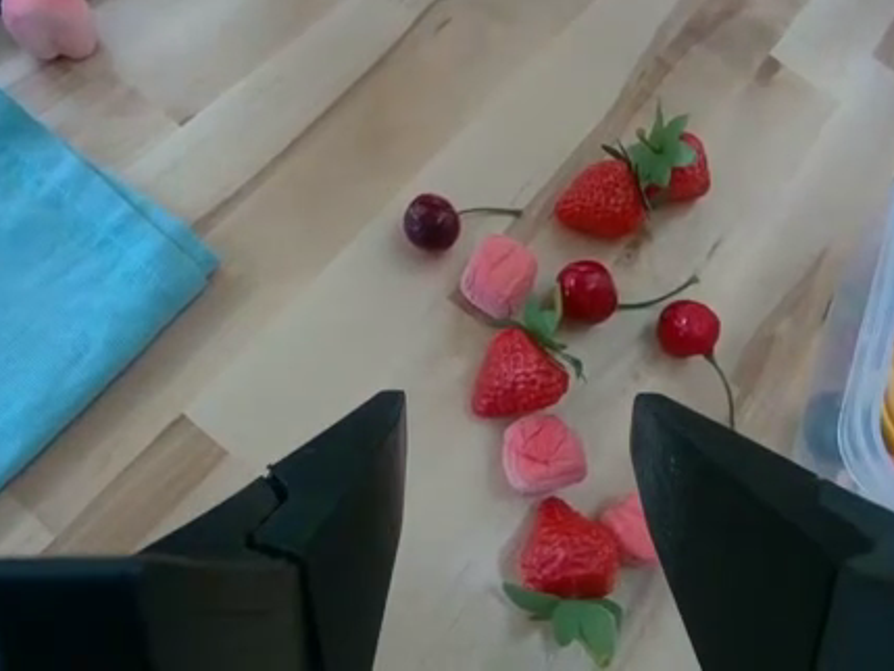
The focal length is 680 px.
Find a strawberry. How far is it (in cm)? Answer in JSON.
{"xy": [565, 547], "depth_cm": 21.8}
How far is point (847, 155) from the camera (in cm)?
33.5
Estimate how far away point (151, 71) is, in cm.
29.1
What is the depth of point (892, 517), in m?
0.07
